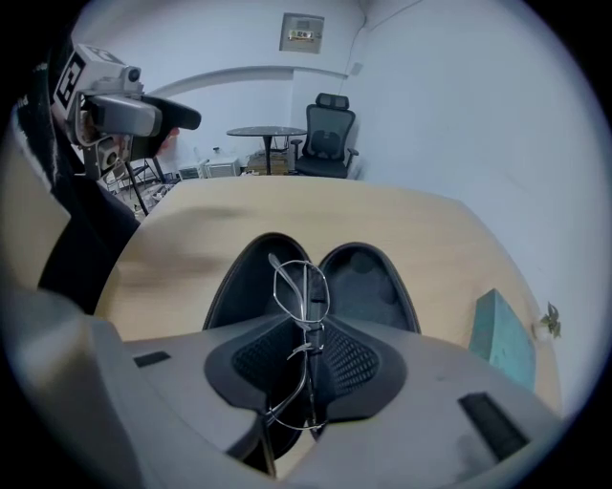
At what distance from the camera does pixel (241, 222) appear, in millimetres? 197 mm
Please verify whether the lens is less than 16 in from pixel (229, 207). Yes
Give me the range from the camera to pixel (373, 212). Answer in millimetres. 250 mm
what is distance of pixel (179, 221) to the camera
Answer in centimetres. 18.6 cm
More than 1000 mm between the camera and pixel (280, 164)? Yes
